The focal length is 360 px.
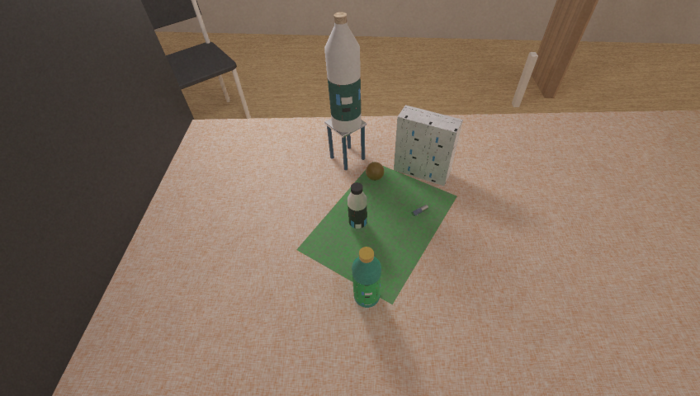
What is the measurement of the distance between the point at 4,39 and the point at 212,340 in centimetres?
70.5

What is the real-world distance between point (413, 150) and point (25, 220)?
2.947 ft

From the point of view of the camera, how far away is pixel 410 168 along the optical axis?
109.3 cm

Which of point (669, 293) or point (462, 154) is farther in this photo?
point (462, 154)

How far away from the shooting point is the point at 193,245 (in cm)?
97.5

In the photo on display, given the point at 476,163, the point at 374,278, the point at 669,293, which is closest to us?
the point at 374,278

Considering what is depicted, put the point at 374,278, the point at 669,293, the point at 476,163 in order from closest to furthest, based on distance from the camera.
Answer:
the point at 374,278
the point at 669,293
the point at 476,163

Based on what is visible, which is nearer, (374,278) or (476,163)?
(374,278)

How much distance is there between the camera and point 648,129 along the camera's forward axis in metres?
1.209

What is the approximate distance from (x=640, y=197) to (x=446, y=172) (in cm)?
55.2

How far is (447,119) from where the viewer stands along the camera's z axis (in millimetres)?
961

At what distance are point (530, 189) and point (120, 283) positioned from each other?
115.1 centimetres

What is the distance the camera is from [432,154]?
101.4 centimetres

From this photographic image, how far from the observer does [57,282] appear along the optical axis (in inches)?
29.79

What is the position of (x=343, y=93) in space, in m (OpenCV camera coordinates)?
(-0.016, -0.275, 0.940)

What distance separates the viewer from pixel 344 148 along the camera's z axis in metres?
1.073

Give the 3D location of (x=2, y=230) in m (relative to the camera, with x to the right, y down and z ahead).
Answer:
(-0.626, 0.059, 0.643)

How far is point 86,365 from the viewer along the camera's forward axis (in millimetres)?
779

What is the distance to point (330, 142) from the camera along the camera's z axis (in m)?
1.126

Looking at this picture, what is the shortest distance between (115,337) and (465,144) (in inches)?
43.98

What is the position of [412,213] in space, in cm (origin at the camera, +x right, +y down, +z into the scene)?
(17.6, 4.3, 100.7)

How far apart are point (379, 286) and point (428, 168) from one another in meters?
0.423
